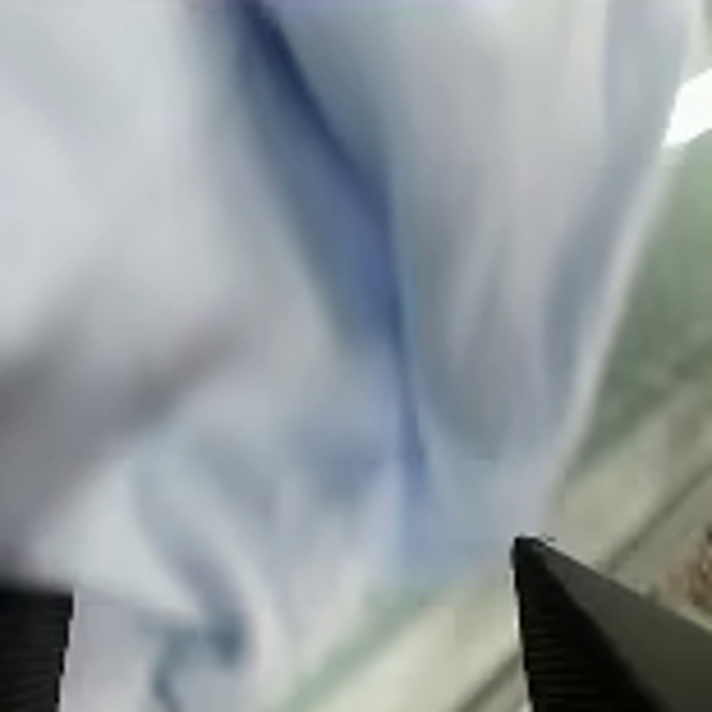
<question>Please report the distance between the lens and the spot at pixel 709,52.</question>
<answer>Approximately 38.8 cm.</answer>
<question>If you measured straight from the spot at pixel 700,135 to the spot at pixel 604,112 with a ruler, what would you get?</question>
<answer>Approximately 6.6 cm.</answer>
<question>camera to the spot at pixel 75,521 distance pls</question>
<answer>Approximately 23.3 cm.</answer>
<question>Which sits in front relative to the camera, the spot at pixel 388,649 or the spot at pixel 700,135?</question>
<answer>The spot at pixel 388,649.</answer>
